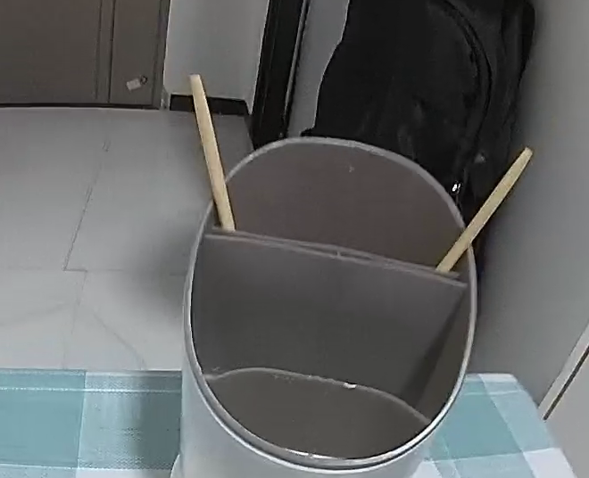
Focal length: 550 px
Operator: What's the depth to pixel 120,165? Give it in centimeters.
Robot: 175.5
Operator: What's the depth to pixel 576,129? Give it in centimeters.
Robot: 42.9
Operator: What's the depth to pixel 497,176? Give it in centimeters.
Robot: 49.3
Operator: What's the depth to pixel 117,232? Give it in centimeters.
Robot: 135.0
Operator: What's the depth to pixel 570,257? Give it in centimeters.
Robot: 42.6
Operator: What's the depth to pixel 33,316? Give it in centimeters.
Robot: 99.3
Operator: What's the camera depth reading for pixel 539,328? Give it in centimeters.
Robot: 45.5
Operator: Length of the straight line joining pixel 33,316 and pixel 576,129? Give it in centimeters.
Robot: 97.3
